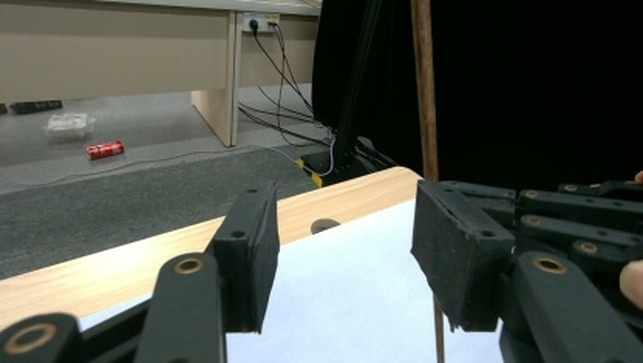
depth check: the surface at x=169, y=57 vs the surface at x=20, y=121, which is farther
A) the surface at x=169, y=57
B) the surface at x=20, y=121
B)
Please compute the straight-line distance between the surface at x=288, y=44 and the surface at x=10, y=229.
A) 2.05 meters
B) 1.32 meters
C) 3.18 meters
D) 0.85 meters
B)
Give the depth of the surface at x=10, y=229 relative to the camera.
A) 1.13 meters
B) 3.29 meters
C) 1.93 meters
A)
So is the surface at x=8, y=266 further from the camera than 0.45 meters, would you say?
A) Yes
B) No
A)
